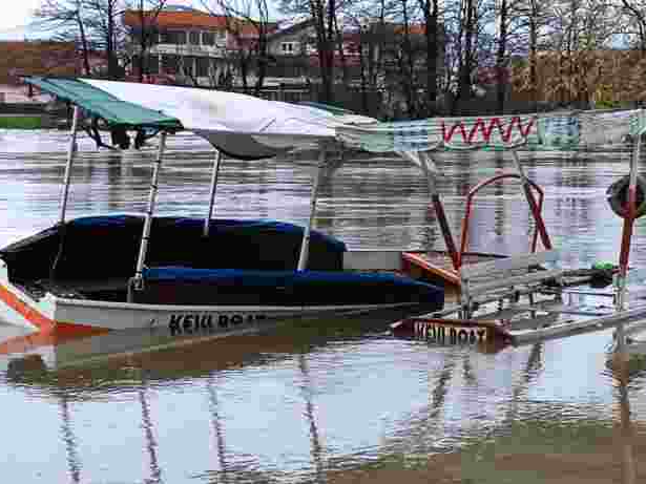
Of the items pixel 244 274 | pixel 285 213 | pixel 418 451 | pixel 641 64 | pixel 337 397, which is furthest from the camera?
pixel 285 213

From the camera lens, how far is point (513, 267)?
12.9m

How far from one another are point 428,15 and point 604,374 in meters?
59.0

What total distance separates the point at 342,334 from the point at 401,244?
7213 millimetres

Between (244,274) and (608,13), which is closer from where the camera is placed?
(244,274)

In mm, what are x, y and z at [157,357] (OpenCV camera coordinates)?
(-1333, 929, 11441)

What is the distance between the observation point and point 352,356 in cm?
1138

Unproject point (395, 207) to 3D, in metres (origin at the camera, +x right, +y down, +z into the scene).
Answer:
(1.36, -0.65, 26.47)

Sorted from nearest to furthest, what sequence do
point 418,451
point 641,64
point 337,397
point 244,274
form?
point 418,451 → point 337,397 → point 244,274 → point 641,64

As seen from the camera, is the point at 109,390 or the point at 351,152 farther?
the point at 351,152

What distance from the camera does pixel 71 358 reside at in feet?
37.3

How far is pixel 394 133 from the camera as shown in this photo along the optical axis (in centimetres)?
1178

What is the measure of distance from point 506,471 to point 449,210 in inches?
715

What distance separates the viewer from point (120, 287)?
14237 millimetres

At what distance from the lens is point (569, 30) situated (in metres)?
16.3

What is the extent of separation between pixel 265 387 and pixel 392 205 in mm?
16982

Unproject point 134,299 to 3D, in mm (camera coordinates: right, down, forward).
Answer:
(-1649, 507, 12505)

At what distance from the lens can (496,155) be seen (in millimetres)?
54606

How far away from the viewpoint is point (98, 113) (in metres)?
12.0

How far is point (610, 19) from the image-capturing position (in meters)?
15.7

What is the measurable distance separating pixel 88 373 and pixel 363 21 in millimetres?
66396

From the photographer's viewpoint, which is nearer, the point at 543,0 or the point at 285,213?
the point at 543,0

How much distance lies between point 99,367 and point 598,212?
1536cm
